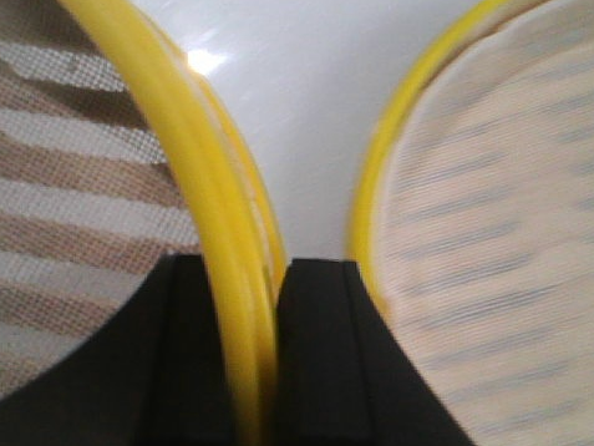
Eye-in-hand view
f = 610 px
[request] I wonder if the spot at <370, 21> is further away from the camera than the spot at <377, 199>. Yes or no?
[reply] yes
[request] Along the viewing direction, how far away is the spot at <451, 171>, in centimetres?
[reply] 25.1cm
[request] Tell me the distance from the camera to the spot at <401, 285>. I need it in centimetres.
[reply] 24.2cm
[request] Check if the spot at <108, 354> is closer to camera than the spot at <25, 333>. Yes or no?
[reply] yes
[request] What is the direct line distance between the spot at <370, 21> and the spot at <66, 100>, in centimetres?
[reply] 19.2cm
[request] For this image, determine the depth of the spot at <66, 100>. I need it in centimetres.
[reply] 14.3cm
